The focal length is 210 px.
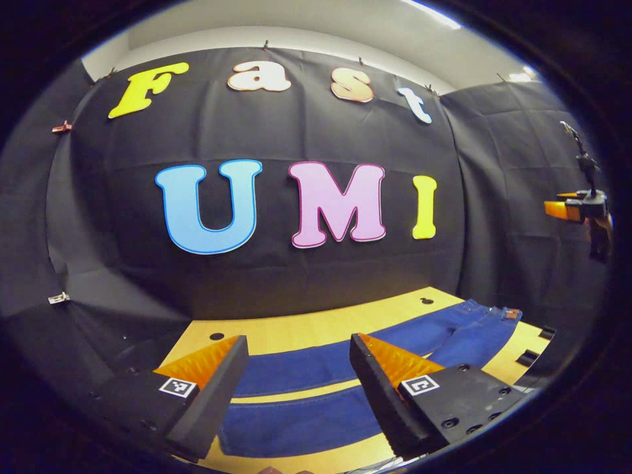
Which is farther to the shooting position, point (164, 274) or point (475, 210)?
point (475, 210)

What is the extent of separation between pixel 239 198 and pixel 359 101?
0.586 metres

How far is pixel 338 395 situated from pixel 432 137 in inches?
40.30

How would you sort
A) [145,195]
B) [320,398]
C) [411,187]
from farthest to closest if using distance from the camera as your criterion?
1. [411,187]
2. [145,195]
3. [320,398]

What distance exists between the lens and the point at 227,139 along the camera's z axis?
1.669 ft

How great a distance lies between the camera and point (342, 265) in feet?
2.237

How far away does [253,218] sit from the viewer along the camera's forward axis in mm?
557

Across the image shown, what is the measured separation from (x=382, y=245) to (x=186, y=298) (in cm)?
69.2

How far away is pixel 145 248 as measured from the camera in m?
0.480

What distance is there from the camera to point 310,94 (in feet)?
1.859

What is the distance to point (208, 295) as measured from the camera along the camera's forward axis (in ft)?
1.968

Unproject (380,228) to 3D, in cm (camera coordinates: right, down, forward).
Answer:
(20.8, -3.3, 65.3)

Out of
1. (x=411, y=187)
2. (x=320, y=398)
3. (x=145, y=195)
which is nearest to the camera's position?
(x=320, y=398)

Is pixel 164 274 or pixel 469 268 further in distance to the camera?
pixel 469 268

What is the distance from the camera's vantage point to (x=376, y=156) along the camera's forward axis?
24.77 inches

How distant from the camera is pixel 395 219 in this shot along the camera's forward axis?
2.251 ft

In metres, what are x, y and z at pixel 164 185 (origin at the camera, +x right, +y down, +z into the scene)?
(-0.427, -0.173, 0.472)

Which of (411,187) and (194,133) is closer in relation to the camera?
(194,133)

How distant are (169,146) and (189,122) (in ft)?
0.337

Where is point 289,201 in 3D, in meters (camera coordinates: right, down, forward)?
(-0.075, -0.114, 0.588)

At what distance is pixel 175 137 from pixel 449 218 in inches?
41.45

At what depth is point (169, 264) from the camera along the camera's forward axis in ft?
1.718

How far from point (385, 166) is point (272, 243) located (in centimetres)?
45.9
